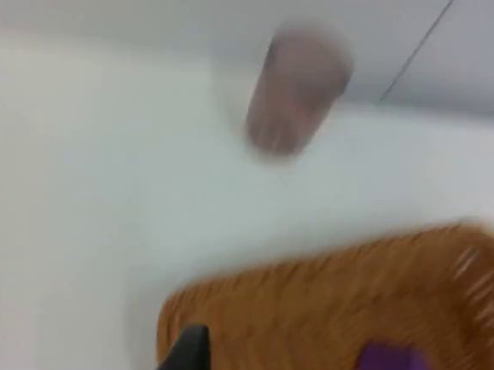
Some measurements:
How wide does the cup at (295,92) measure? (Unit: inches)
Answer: My estimate is 2.7 inches.
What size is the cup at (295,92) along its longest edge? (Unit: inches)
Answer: Roughly 4.7 inches at its longest.
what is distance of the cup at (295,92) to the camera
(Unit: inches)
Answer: 17.1 inches or so.
